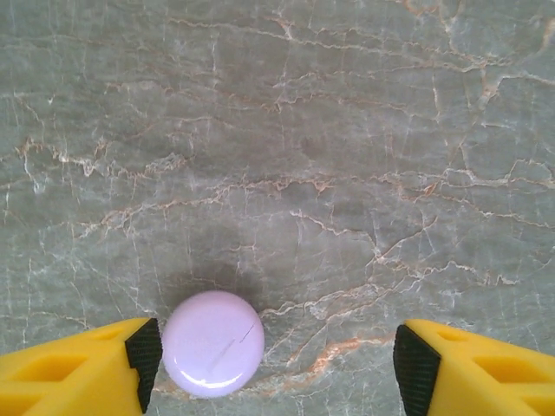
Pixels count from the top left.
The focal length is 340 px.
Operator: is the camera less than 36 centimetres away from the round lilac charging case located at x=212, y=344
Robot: Yes.
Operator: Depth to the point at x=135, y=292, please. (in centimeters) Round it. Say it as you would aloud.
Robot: Seventeen centimetres.
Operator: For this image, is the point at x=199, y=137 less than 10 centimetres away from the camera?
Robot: No.
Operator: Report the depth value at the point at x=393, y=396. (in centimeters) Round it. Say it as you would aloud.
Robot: Nineteen centimetres.
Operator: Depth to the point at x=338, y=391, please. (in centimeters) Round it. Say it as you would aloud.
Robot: Nineteen centimetres.
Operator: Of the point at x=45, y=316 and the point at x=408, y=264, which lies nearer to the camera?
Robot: The point at x=45, y=316.
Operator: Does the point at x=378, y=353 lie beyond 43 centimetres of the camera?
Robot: No.
